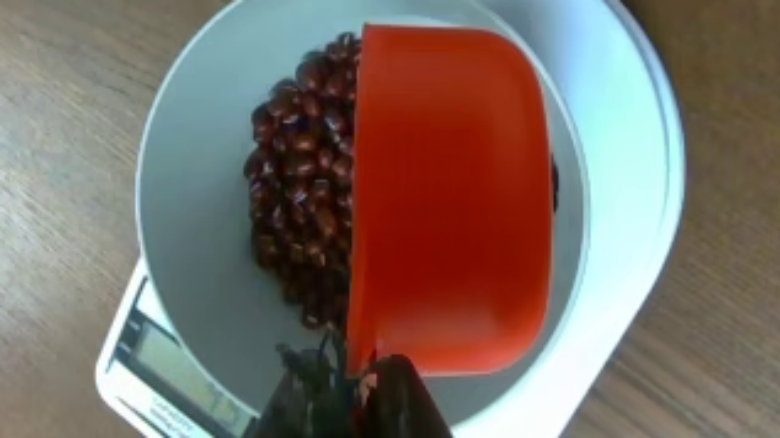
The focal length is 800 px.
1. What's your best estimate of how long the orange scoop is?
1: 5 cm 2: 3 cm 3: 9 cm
1
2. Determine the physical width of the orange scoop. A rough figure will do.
3 cm
